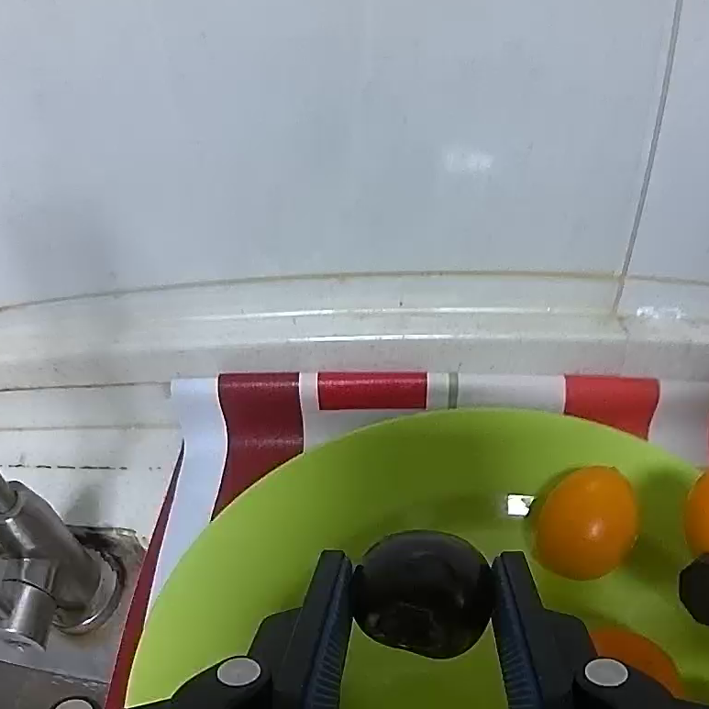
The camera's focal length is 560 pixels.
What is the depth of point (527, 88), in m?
0.15
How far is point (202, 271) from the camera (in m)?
0.20
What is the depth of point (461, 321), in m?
0.21
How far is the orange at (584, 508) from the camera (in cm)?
17.3
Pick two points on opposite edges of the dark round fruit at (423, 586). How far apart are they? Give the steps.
Real size ≈ 2.6 cm
Opposite edges: (406, 651), (439, 532)
Apparent size = √((439 - 406)² + (651 - 532)²) = 123 px
